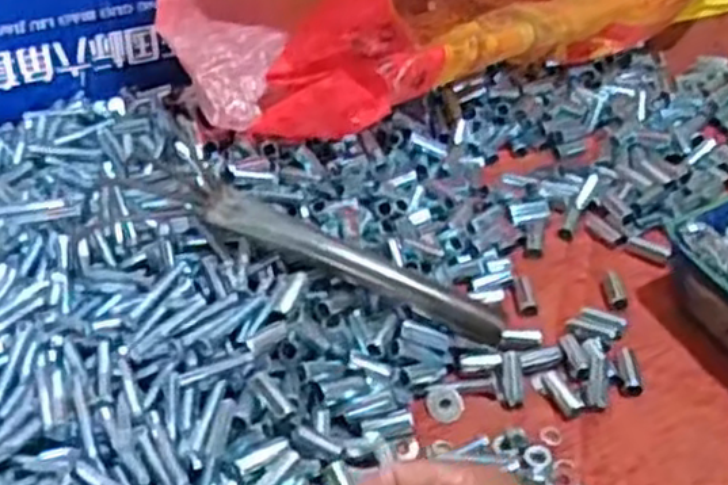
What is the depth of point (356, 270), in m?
0.625
